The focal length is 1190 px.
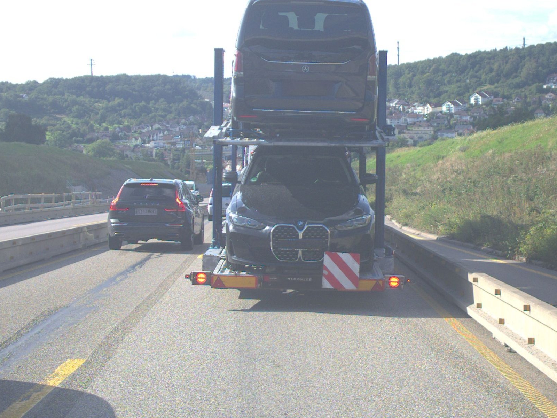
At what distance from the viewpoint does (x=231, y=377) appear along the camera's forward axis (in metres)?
9.38

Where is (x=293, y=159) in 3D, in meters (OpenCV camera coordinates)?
(0.21, -0.66, 15.81)

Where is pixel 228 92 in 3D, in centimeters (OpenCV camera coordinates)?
(-72, -168, 1733)

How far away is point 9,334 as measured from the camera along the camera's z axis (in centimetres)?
1179

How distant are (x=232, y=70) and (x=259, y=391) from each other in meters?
9.24

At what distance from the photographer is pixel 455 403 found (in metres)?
8.41

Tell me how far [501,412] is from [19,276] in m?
12.5

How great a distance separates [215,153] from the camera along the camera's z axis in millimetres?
14336

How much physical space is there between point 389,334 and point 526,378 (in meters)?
2.87

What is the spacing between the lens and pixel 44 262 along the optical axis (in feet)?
73.0

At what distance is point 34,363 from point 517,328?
14.9 feet

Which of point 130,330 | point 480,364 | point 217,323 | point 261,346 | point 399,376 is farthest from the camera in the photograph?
point 217,323

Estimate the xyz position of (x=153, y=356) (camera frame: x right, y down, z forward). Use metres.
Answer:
(-1.10, 1.29, 10.49)

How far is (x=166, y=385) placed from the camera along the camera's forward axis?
8.90m

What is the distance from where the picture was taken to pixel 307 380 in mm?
9306

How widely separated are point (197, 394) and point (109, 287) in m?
8.55

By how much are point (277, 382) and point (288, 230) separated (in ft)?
15.7

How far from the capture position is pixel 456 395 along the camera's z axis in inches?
342

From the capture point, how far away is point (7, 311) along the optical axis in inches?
551

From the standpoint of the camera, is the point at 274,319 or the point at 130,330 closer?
the point at 130,330

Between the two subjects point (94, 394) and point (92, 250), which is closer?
point (94, 394)

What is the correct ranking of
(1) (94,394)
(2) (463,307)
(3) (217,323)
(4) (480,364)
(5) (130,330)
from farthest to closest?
(2) (463,307)
(3) (217,323)
(5) (130,330)
(4) (480,364)
(1) (94,394)
